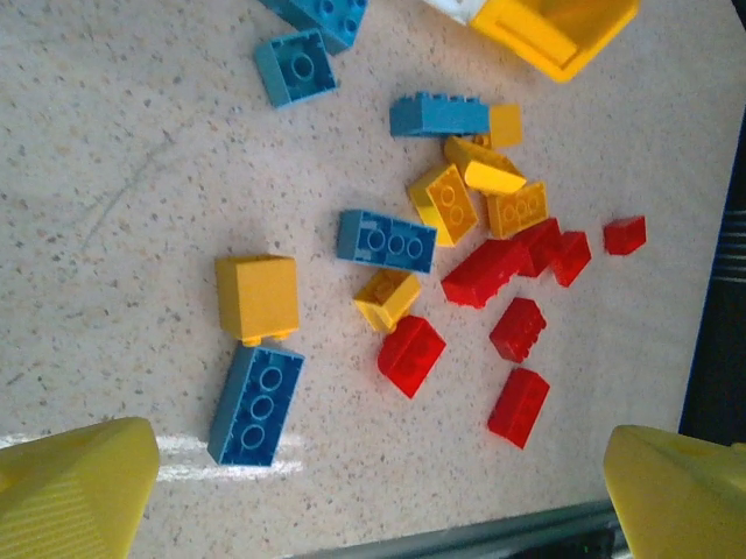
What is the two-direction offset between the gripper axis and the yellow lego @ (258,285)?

0.060 m left / 0.032 m down

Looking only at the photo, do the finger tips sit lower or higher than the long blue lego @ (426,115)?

lower

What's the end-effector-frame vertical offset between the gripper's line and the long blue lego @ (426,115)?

0.036 m up

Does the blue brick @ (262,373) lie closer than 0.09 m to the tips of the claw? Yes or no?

no

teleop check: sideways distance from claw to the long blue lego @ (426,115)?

0.027 m right

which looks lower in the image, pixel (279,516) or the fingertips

pixel (279,516)

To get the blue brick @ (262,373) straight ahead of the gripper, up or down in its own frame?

down

